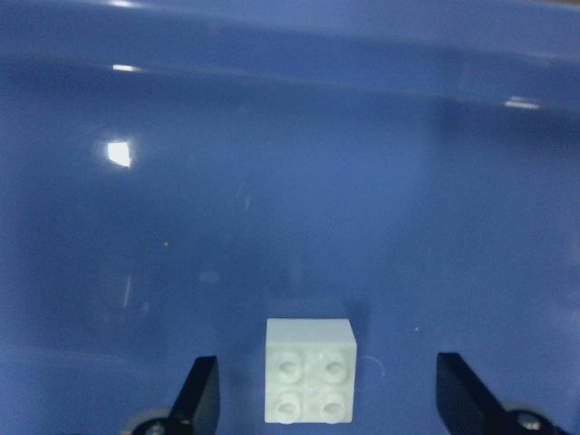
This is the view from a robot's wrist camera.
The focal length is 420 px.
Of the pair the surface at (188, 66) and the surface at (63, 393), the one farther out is the surface at (63, 393).
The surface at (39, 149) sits 15.1 cm from the camera.
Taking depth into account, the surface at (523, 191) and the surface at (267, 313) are 11.0 cm apart.
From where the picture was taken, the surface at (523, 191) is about 16.1 cm away.
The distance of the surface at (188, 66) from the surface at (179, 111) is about 1.5 cm.
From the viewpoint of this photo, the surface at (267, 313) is 16.9 cm away.
